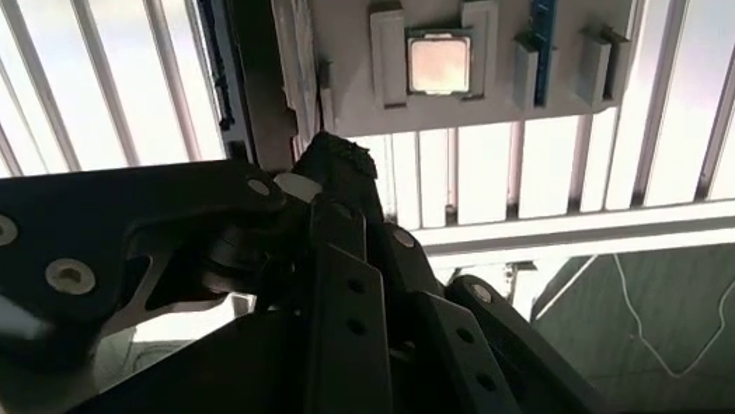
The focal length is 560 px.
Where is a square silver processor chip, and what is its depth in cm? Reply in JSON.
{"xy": [438, 56], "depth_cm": 29.6}
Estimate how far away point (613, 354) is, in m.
1.574
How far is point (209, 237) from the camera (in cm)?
10.5
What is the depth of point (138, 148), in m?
0.350
